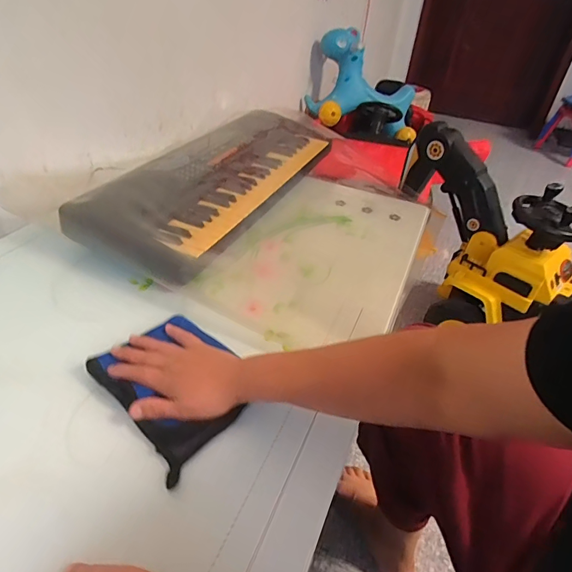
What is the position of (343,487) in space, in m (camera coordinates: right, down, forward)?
(0.119, 0.419, 0.853)

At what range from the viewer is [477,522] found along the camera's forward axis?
1.524ft

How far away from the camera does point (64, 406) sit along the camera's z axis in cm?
47.7

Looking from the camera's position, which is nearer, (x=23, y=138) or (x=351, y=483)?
(x=23, y=138)

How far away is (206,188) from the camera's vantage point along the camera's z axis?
81.3 centimetres

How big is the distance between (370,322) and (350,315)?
3.3 centimetres

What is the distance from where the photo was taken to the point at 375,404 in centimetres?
41.5

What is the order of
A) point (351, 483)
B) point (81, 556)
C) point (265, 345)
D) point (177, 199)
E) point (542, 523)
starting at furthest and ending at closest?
point (351, 483), point (177, 199), point (265, 345), point (542, 523), point (81, 556)

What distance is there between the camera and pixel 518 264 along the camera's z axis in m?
1.023

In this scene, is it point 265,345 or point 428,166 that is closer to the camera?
point 265,345

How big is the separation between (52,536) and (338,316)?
0.439 m

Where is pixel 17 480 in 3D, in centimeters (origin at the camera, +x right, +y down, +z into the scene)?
(-27.1, 19.6, 41.3)

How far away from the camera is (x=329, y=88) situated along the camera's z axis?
5.963 feet

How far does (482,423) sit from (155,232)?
0.537 m

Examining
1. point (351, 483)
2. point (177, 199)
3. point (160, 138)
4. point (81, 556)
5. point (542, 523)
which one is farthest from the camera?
point (160, 138)

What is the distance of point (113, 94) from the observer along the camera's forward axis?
3.039 ft

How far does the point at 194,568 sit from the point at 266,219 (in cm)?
58.3

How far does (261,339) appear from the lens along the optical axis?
1.902ft

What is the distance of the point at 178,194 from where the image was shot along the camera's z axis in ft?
2.503

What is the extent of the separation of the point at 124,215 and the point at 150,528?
459 mm

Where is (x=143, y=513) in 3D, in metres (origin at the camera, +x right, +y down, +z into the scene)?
(-0.138, 0.221, 0.398)

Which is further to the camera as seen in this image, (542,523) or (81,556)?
(542,523)

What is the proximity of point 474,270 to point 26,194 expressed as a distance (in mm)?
1034
